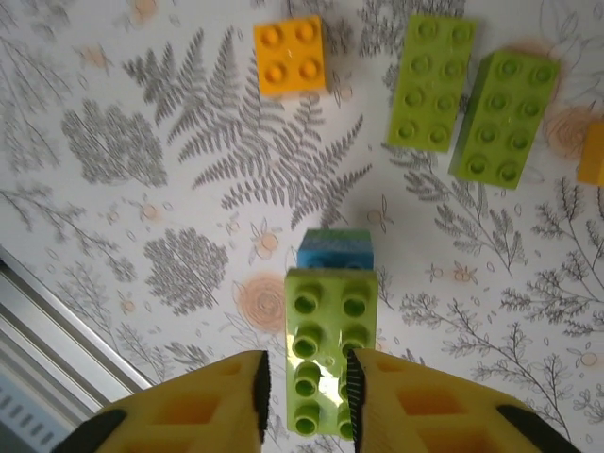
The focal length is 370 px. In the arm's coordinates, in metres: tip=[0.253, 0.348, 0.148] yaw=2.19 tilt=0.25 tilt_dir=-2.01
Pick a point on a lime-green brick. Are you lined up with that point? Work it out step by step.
Lime-green brick: pixel (330, 354)
Where the gripper would land: (319, 311)
Offset right in the picture ~ 0.004 m
Offset up in the picture ~ -0.017 m
Picture right, in the arm's axes = (cos(yaw), sin(yaw)) = (cos(2.19), sin(2.19)) = (-0.580, 0.814)
Picture up, in the arm's axes = (-sin(yaw), cos(yaw)) = (-0.814, -0.580)
Move = offset right * picture right + offset up * picture up = 0.004 * (-0.580, 0.814) + (-0.017) * (-0.814, -0.580) = (0.012, 0.013) m
New position = tip + move = (0.253, 0.348) + (0.012, 0.013) = (0.265, 0.361) m
Distance to move = sqrt(0.012**2 + 0.013**2) = 0.018 m
Lined up (within 0.02 m)? 0.018 < 0.02, so yes
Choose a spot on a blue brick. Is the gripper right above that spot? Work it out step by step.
Blue brick: pixel (335, 253)
Where the gripper would land: (319, 311)
Offset right in the picture ~ 0.005 m
Offset up in the picture ~ 0.014 m
Picture right, in the arm's axes = (cos(yaw), sin(yaw)) = (cos(2.19), sin(2.19)) = (-0.580, 0.814)
Picture up, in the arm's axes = (-sin(yaw), cos(yaw)) = (-0.814, -0.580)
Move = offset right * picture right + offset up * picture up = 0.005 * (-0.580, 0.814) + 0.014 * (-0.814, -0.580) = (-0.014, -0.004) m
New position = tip + move = (0.253, 0.348) + (-0.014, -0.004) = (0.239, 0.344) m
Distance to move = sqrt((-0.014)**2 + (-0.004)**2) = 0.015 m
Lined up (within 0.02 m)? 0.015 < 0.02, so yes
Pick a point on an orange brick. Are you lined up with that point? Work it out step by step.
Orange brick: pixel (289, 55)
Where the gripper would land: (319, 311)
Offset right in the picture ~ -0.019 m
Offset up in the picture ~ 0.096 m
Picture right, in the arm's axes = (cos(yaw), sin(yaw)) = (cos(2.19), sin(2.19)) = (-0.580, 0.814)
Picture up, in the arm's axes = (-sin(yaw), cos(yaw)) = (-0.814, -0.580)
Move = offset right * picture right + offset up * picture up = -0.019 * (-0.580, 0.814) + 0.096 * (-0.814, -0.580) = (-0.067, -0.071) m
New position = tip + move = (0.253, 0.348) + (-0.067, -0.071) = (0.186, 0.277) m
Distance to move = sqrt((-0.067)**2 + (-0.071)**2) = 0.098 m
Lined up (within 0.02 m)? 0.098 >= 0.02, so no
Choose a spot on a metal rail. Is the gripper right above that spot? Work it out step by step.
Metal rail: pixel (57, 302)
Where the gripper would land: (319, 311)
Offset right in the picture ~ -0.201 m
Offset up in the picture ~ -0.056 m (measured parallel to the ground, though from here the point appears above the landing spot)
Picture right, in the arm's axes = (cos(yaw), sin(yaw)) = (cos(2.19), sin(2.19)) = (-0.580, 0.814)
Picture up, in the arm's axes = (-sin(yaw), cos(yaw)) = (-0.814, -0.580)
Move = offset right * picture right + offset up * picture up = -0.201 * (-0.580, 0.814) + (-0.056) * (-0.814, -0.580) = (0.162, -0.131) m
New position = tip + move = (0.253, 0.348) + (0.162, -0.131) = (0.415, 0.217) m
Distance to move = sqrt(0.162**2 + (-0.131)**2) = 0.208 m
Lined up (within 0.02 m)? 0.208 >= 0.02, so no
